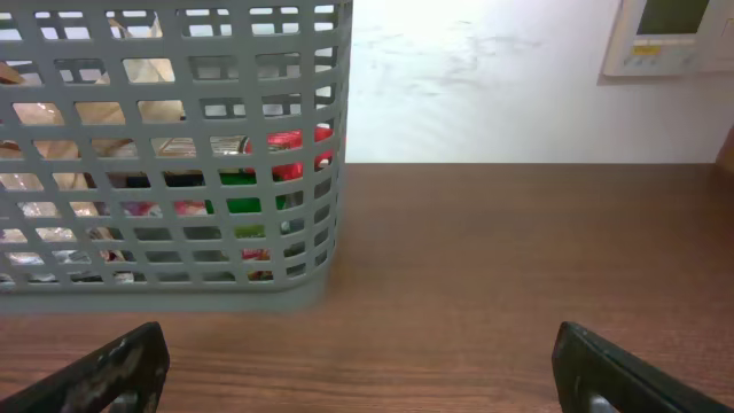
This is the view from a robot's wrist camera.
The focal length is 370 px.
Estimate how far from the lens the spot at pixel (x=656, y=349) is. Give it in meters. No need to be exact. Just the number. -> 0.29
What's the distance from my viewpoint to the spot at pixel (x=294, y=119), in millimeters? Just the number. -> 237
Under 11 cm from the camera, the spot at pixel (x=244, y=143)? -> No.
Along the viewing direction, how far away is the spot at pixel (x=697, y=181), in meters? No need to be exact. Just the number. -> 0.55
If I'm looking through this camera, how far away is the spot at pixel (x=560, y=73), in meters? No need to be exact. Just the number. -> 0.55
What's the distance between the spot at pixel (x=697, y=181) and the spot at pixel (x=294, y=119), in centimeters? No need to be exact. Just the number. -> 63
